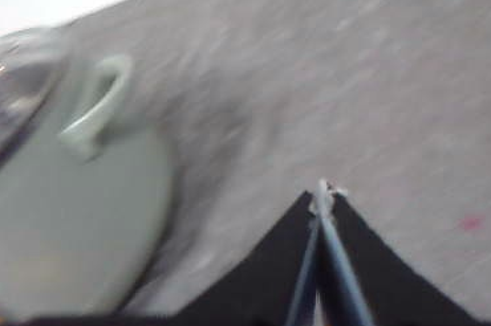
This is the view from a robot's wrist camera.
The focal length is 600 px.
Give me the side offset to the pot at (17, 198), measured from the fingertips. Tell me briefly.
16.7 centimeters to the left, approximately.
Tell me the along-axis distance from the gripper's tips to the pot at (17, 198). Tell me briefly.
Something like 16.9 centimeters.
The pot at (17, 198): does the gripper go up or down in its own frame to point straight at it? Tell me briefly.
The gripper should go down.
